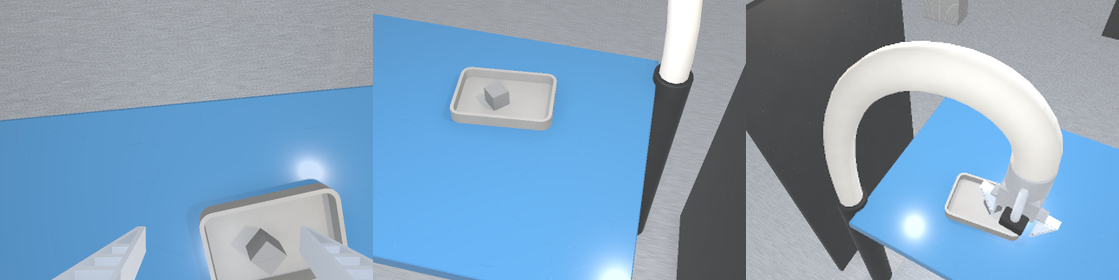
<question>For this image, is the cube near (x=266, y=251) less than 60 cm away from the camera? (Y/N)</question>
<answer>Y.</answer>
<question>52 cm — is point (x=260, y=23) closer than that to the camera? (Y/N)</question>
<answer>N.</answer>
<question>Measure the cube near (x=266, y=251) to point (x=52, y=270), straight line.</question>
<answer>Approximately 33.5 cm.</answer>
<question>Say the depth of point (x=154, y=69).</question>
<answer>Approximately 99.3 cm.</answer>
